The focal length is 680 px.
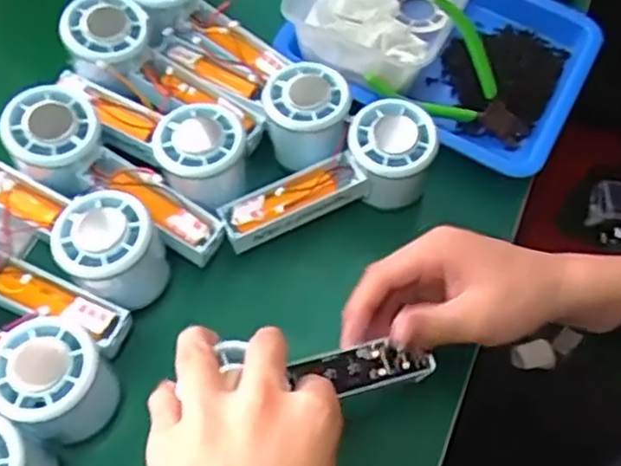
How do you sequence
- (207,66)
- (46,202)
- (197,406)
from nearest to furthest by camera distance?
(197,406) < (46,202) < (207,66)

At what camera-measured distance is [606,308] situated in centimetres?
39.5

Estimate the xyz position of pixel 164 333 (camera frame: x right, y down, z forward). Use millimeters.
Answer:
(-97, 67, 449)

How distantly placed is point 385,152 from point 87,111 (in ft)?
0.634

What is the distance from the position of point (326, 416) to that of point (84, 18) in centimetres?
33.3

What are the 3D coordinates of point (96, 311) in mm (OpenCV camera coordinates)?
(-127, 47, 401)

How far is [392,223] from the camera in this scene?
1.605 ft

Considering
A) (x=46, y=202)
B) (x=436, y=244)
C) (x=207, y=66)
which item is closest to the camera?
(x=436, y=244)

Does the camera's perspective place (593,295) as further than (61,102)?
No

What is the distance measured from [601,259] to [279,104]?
0.747ft

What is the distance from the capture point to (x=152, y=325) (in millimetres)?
444

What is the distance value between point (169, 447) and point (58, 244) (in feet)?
0.537

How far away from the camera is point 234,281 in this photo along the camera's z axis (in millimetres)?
471

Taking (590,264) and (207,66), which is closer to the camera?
(590,264)

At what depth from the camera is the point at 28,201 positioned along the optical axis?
433 mm

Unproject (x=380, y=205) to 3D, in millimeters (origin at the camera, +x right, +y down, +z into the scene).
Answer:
(49, -19, 475)

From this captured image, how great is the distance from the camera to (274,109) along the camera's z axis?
0.448m

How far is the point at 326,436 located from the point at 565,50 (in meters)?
0.419

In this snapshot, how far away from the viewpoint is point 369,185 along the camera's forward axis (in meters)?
0.449

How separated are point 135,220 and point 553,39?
0.377 m

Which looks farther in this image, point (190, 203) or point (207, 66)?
point (207, 66)

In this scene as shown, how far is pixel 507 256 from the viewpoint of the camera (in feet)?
1.305

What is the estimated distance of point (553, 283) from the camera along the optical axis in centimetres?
39.4
